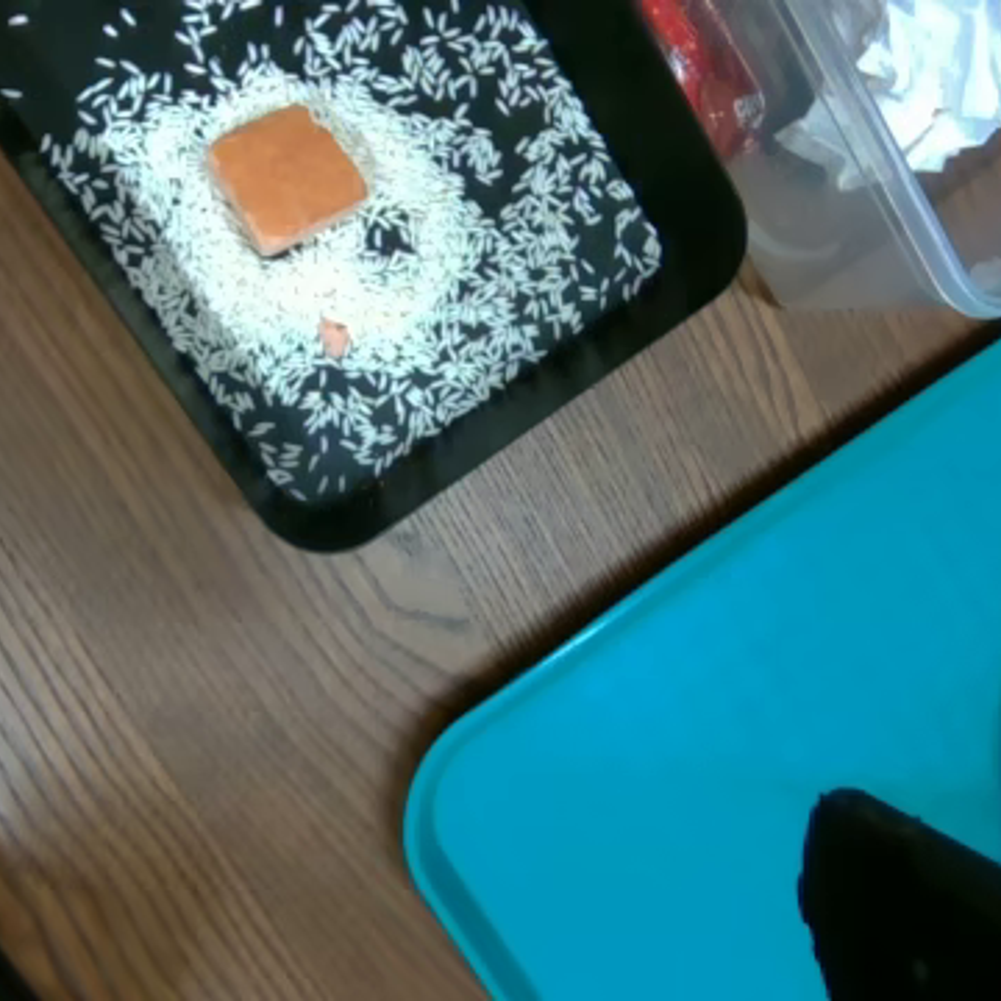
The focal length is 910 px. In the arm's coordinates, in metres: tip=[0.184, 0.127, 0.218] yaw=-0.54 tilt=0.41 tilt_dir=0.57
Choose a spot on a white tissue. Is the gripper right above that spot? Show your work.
White tissue: pixel (966, 59)
Going straight down, the gripper lands at: (252, 538)
Error right in the image ~ 0.231 m
Error up in the image ~ 0.164 m
Image right, in the arm's axes = (cos(yaw), sin(yaw)) = (cos(-0.54), sin(-0.54)) = (0.858, -0.514)
Image up, in the arm's axes = (-sin(yaw), cos(yaw)) = (0.514, 0.858)
Move = error right * image right + error up * image up = 0.231 * (0.858, -0.514) + 0.164 * (0.514, 0.858) = (0.282, 0.022) m
Target = tip + move = (0.184, 0.127) + (0.282, 0.022) = (0.466, 0.149) m
Length of the move = sqrt(0.282**2 + 0.022**2) = 0.283 m
Lined up (within 0.02 m)? 0.283 >= 0.02, so no
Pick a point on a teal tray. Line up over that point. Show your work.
Teal tray: pixel (816, 663)
Going straight down, the gripper lands at: (252, 538)
Error right in the image ~ 0.222 m
Error up in the image ~ -0.052 m
Image right, in the arm's axes = (cos(yaw), sin(yaw)) = (cos(-0.54), sin(-0.54)) = (0.858, -0.514)
Image up, in the arm's axes = (-sin(yaw), cos(yaw)) = (0.514, 0.858)
Move = error right * image right + error up * image up = 0.222 * (0.858, -0.514) + (-0.052) * (0.514, 0.858) = (0.164, -0.159) m
Target = tip + move = (0.184, 0.127) + (0.164, -0.159) = (0.348, -0.032) m
Length of the move = sqrt(0.164**2 + (-0.159)**2) = 0.228 m
Lined up already (within 0.02 m)? 0.228 >= 0.02, so no
